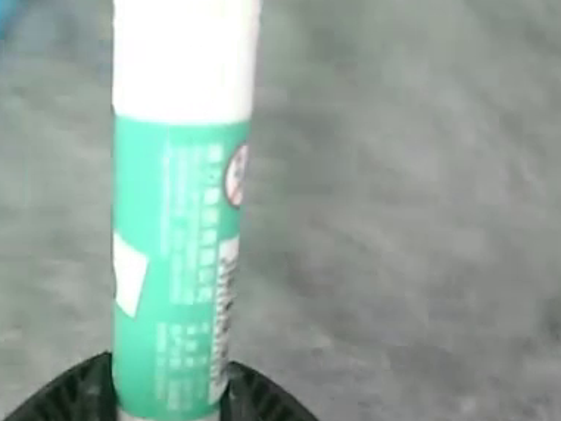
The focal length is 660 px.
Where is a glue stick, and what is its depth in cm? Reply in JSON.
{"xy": [171, 203], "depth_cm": 10.5}
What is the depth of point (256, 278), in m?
0.18
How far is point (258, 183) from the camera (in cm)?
17.9
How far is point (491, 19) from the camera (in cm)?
17.6
